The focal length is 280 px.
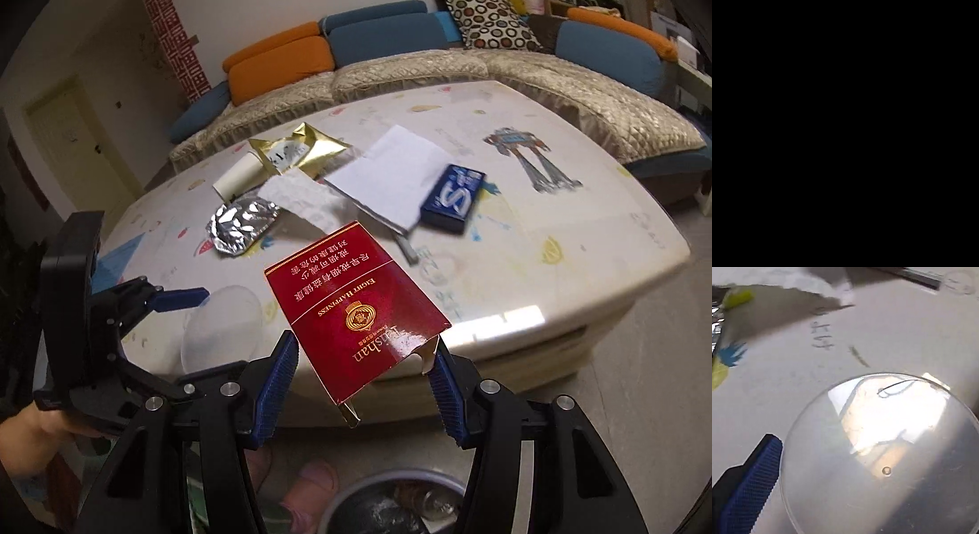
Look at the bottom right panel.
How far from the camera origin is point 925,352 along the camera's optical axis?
0.196 m

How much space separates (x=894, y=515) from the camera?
0.100 meters

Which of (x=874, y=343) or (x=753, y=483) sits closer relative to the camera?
(x=753, y=483)

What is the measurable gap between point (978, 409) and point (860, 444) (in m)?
0.104

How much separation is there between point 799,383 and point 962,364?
12.0cm

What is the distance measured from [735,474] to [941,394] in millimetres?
91

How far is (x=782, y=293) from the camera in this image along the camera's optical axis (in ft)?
0.801

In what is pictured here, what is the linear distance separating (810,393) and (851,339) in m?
0.054

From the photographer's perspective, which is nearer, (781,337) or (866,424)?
(866,424)

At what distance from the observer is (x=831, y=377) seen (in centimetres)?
19.6

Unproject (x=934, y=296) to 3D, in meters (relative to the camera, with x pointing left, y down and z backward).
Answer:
(-0.076, -0.090, -0.220)

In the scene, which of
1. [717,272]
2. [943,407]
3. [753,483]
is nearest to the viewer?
[753,483]

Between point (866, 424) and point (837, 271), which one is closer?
point (866, 424)

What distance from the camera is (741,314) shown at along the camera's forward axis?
0.238 meters

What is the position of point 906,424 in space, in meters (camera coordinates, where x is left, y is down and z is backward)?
(-0.025, 0.010, -0.114)

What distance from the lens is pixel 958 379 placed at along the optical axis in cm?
18.3

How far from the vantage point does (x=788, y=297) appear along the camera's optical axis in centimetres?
24.0

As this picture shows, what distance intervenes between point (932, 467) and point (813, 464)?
48 millimetres

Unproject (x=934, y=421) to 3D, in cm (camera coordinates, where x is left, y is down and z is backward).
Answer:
(-3.7, 0.9, -11.3)

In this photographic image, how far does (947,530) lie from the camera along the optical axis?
3.70 inches

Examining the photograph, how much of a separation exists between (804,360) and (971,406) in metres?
0.125

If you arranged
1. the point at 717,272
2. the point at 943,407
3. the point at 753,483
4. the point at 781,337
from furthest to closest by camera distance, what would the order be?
the point at 781,337 → the point at 717,272 → the point at 943,407 → the point at 753,483

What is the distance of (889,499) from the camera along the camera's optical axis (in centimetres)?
10.3
